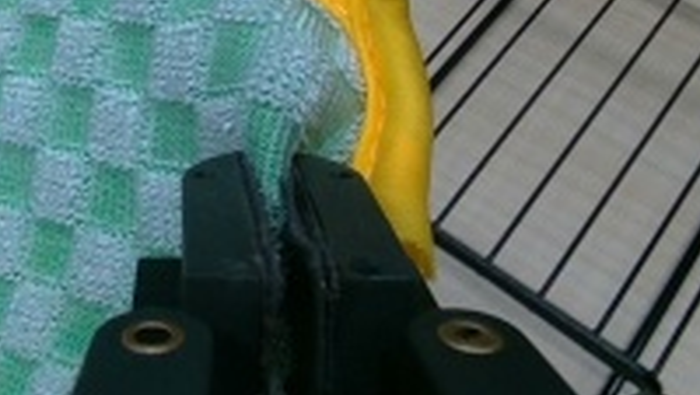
The distance between the lens and the surface at column 323, row 145 is 12 centimetres.
The surface at column 64, row 106 sits 12 centimetres from the camera.
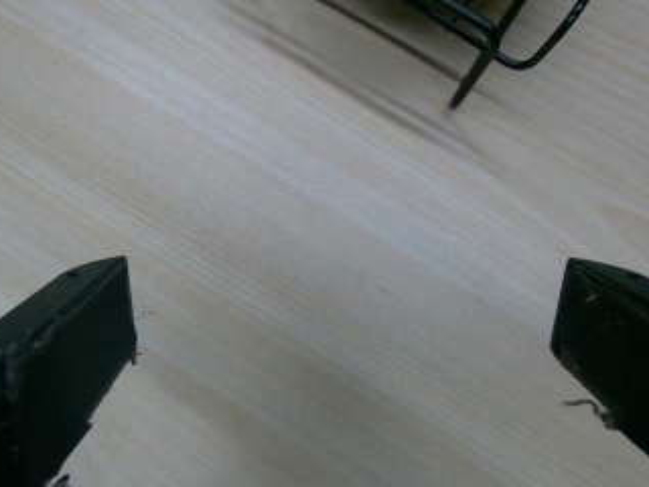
The distance between the lens and the surface at column 234, row 327 is 16 centimetres.
The surface at column 465, row 392 sits 16 centimetres from the camera.
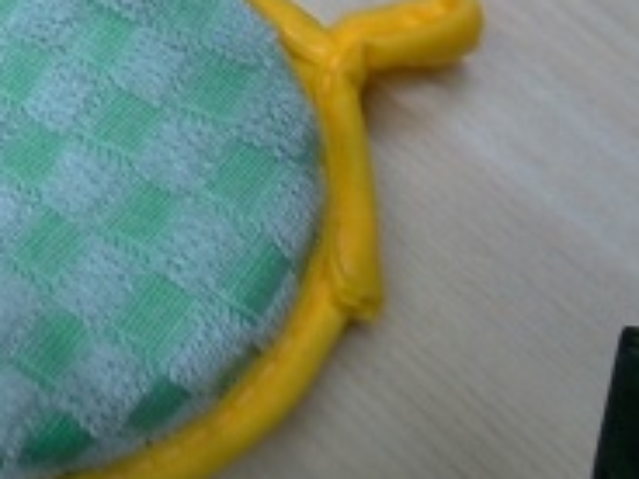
The distance between the lens and the surface at column 210, row 196 is 12 centimetres.
The surface at column 126, row 91 sits 13 centimetres from the camera.
